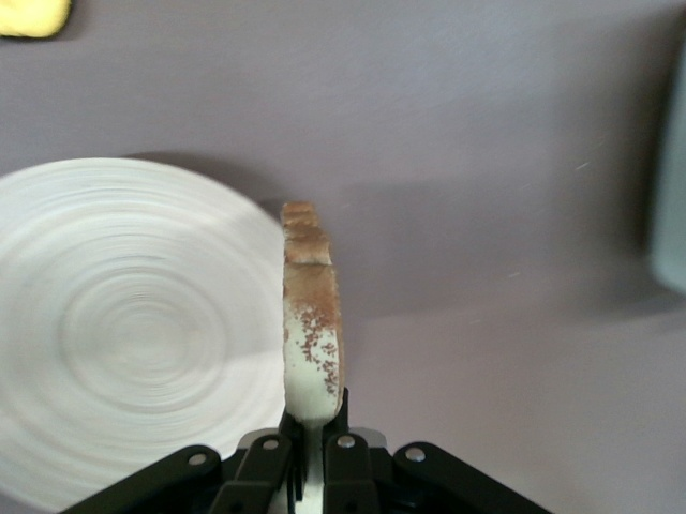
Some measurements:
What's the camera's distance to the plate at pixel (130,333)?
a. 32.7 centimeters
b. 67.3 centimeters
a
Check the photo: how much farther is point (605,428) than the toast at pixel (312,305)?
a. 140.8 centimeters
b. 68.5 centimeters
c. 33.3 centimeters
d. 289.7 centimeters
c
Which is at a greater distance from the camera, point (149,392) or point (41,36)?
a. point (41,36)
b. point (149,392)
b
